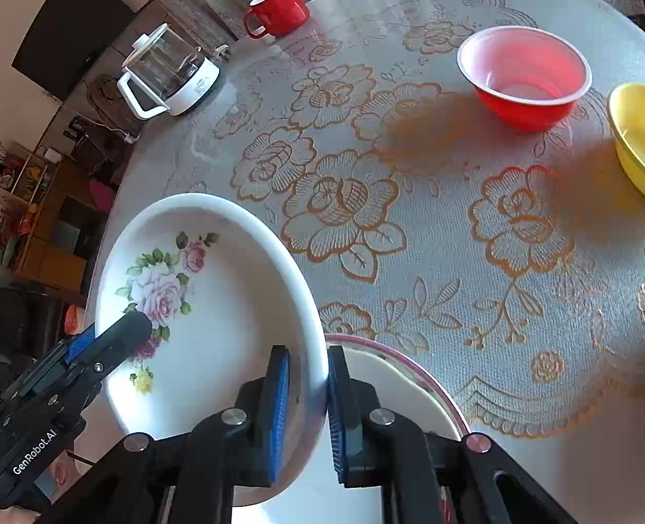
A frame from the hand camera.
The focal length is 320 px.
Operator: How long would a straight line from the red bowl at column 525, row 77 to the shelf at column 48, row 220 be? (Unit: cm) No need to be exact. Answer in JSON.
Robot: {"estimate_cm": 301}
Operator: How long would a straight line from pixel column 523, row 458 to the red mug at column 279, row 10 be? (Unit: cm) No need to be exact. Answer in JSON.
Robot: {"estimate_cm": 67}
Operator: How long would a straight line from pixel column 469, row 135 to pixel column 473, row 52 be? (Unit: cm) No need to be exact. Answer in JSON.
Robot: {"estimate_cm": 8}
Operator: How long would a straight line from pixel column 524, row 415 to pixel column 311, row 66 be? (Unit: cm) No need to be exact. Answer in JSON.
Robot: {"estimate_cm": 46}
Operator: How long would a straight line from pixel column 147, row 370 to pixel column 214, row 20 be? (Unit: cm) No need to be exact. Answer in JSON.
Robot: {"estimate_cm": 188}
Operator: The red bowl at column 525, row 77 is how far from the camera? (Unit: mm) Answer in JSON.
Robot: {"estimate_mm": 217}
